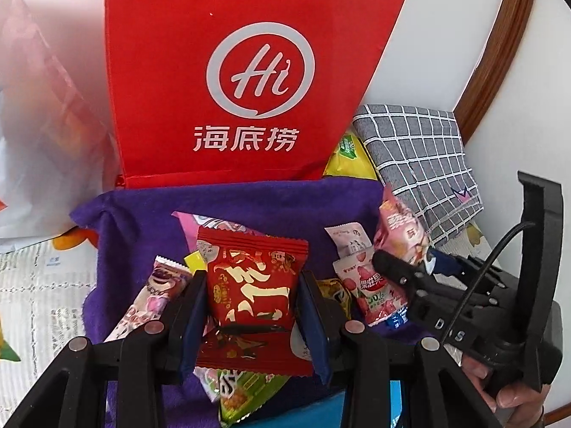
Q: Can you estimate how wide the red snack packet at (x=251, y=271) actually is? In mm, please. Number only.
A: 37
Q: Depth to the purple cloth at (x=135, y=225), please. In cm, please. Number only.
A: 22.7
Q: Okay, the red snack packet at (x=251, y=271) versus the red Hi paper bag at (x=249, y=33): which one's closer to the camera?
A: red snack packet
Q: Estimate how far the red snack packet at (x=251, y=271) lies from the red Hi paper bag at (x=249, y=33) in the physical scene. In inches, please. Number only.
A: 5.8
